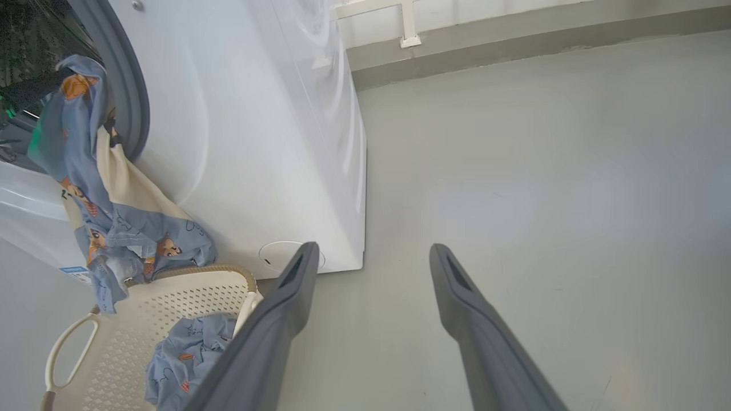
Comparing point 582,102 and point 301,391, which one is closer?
point 301,391

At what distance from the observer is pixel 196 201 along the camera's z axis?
35.5 cm

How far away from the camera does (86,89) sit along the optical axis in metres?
0.289

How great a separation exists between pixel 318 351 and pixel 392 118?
63.1 centimetres

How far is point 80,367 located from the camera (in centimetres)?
36.7

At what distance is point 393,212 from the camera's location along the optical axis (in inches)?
22.81

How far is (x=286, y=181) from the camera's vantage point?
1.090 feet

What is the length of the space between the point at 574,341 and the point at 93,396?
675 millimetres

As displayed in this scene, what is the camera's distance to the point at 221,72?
23.6 centimetres

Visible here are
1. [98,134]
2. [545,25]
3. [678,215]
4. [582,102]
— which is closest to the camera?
[98,134]

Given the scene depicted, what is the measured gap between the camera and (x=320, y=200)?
1.167 ft

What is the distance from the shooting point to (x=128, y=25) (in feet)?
0.733

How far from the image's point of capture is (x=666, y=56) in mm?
721

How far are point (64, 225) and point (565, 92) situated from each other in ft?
3.531

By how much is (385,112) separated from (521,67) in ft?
1.438

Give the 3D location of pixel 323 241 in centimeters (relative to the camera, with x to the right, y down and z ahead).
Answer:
(-6.5, 5.7, 42.6)

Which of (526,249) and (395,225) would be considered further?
(395,225)

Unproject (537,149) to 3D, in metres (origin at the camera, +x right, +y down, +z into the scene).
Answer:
(0.375, -0.118, 0.604)

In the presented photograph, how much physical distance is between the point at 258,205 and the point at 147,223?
13.1cm

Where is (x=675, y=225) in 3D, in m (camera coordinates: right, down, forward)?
(0.501, 0.035, 0.426)

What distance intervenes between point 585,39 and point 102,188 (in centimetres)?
119.0

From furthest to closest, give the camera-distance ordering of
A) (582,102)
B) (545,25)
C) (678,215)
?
(545,25), (582,102), (678,215)

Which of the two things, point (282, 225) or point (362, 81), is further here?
point (362, 81)
